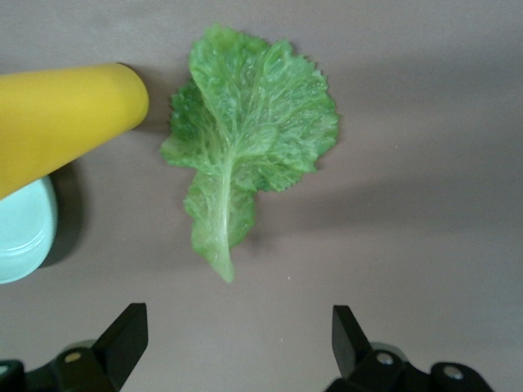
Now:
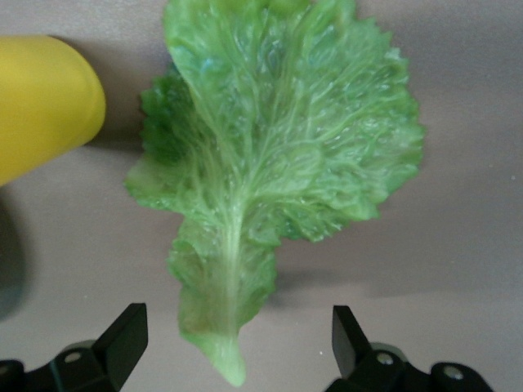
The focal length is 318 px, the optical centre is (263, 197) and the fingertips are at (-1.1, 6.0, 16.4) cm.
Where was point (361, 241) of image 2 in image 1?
[309, 191]
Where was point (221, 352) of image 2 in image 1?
[218, 257]
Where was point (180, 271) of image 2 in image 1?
[192, 208]
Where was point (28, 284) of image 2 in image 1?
[83, 231]
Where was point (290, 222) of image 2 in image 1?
[263, 178]
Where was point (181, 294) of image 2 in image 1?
[193, 224]
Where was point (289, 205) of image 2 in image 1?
[262, 166]
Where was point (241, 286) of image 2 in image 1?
[231, 216]
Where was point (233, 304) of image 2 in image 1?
[226, 226]
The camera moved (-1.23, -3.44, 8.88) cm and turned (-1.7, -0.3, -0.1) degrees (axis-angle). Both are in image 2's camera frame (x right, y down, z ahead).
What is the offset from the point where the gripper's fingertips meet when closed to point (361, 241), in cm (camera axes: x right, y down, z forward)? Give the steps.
Match in image 1: (309, 191)
Lens distortion: small
With the camera's turn undone = (309, 191) rotated by (1.7, 0.3, 0.1) degrees = (311, 182)
Parallax in y = 182 - 241 = -59 px
Pixels from centre = 182 - 197 = -15 px
Depth = (focal length * move down - pixels from centre * move ahead) / parallax = (318 * (-3.44) - (-15) * 8.88) / (-59) = (-1093.92 - (-133.2)) / (-59) = -960.72 / (-59) = 16.3 cm
Right of the camera = (x - centre x) * depth / focal length = (361 - 263) * 16.3 / 318 = 5.0 cm
Down from the camera = (y - centre y) * depth / focal length = (241 - 197) * 16.3 / 318 = 2.3 cm
From the fingertips = (right, down, depth) - fingertips = (5.0, 2.3, 16.3) - (-1.1, 6.0, 16.4) = (6.1, -3.7, -0.1) cm
Between the fingers? no
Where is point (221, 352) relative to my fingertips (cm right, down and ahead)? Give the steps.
Match in image 1: (218, 257)
Lens distortion: small
With the camera's turn undone = (218, 257) rotated by (1.7, 0.3, 0.1) degrees = (220, 247)
Parallax in y = 247 - 352 = -105 px
Pixels from centre = 247 - 197 = 50 px
Depth = (focal length * move down - pixels from centre * move ahead) / parallax = (318 * (-3.44) - 50 * 8.88) / (-105) = (-1093.92 - 444) / (-105) = -1537.92 / (-105) = 14.6 cm
Right of the camera = (x - centre x) * depth / focal length = (221 - 263) * 14.6 / 318 = -1.9 cm
Down from the camera = (y - centre y) * depth / focal length = (352 - 197) * 14.6 / 318 = 7.1 cm
From the fingertips = (right, down, depth) - fingertips = (-1.9, 7.1, 14.6) - (-1.1, 6.0, 16.4) = (-0.8, 1.1, -1.8) cm
Between the fingers? maybe
